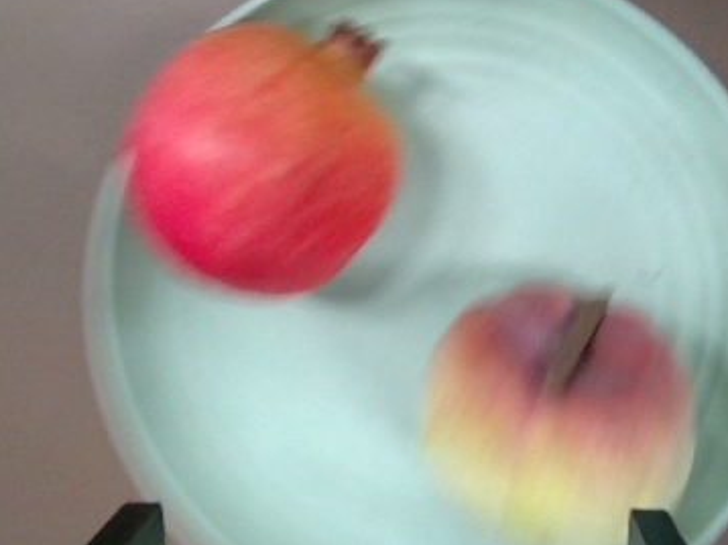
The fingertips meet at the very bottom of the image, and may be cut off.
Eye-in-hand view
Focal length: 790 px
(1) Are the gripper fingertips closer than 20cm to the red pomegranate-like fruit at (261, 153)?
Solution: Yes.
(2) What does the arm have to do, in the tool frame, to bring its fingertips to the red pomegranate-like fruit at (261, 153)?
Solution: 3.8cm to the left, 7.7cm up, 4.7cm forward.
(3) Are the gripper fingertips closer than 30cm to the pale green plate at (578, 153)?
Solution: Yes.
